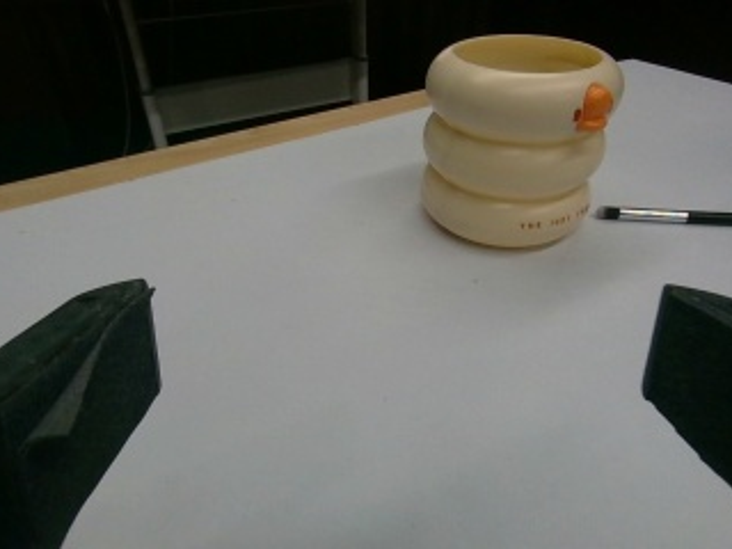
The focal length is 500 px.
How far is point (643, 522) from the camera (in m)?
0.17
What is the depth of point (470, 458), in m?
0.19
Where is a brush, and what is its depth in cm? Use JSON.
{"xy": [712, 216], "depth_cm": 30.9}
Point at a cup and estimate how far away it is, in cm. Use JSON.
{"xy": [520, 138], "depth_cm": 24.9}
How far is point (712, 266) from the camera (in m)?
0.28
